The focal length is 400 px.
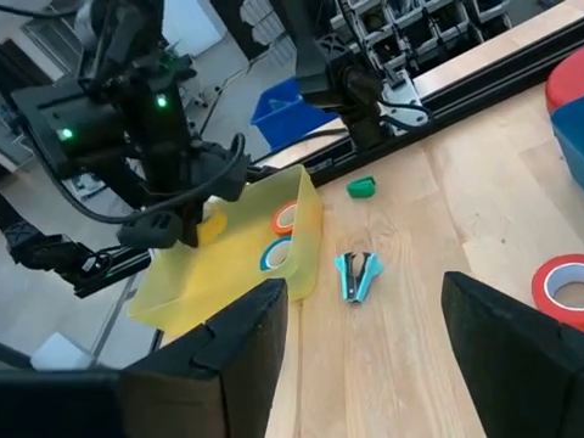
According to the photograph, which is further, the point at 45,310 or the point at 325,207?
the point at 45,310

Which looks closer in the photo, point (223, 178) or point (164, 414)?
point (164, 414)

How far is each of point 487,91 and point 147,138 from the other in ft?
1.402

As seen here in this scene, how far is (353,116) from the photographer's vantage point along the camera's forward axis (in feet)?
1.805

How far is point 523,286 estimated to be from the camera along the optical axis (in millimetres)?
321

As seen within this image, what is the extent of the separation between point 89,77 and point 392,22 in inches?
80.66

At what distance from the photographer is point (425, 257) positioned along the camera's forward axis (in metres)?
0.403

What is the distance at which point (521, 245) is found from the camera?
0.349 metres

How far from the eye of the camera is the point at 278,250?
1.683 ft

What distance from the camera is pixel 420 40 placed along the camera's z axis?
6.786 ft

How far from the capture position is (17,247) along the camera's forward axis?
0.709m

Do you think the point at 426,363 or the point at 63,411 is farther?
the point at 426,363

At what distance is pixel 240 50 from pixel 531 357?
5651mm

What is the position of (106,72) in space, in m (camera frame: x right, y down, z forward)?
(-0.155, -0.123, 0.344)

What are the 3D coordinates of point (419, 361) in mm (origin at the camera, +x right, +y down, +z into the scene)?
(110, 123, 330)

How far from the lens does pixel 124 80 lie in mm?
355

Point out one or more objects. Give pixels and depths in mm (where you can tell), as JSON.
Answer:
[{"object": "orange tape", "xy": [285, 218]}, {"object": "teal staple remover", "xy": [354, 274], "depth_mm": 438}]

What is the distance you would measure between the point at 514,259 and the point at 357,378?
179mm
